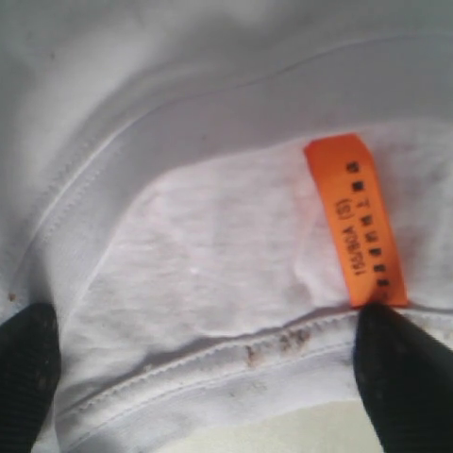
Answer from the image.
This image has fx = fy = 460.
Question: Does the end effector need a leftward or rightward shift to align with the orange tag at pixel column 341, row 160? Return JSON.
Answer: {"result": "right"}

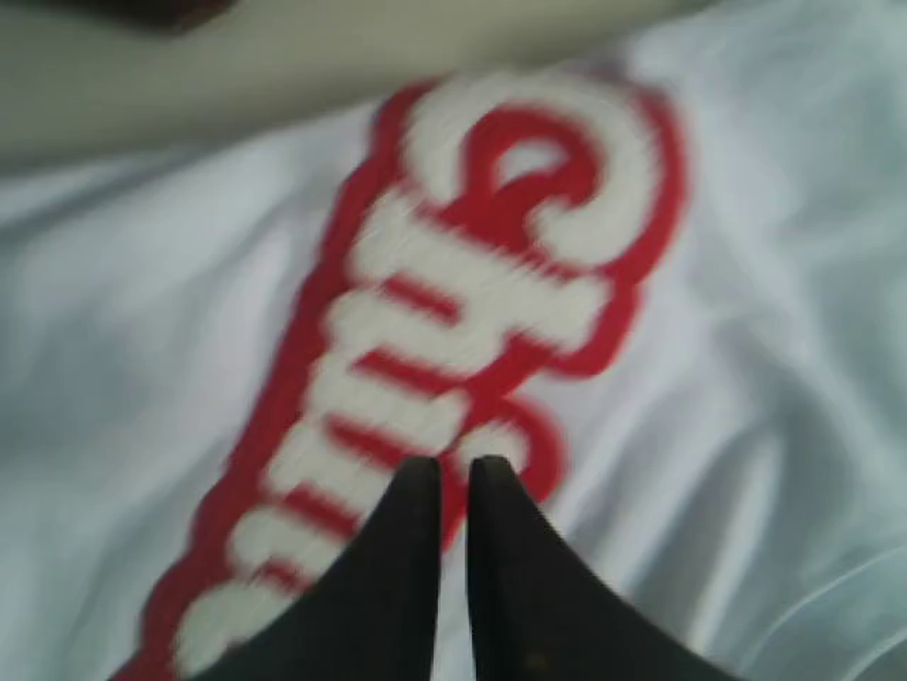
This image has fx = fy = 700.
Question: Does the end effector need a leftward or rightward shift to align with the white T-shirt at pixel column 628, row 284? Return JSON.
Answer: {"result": "right"}

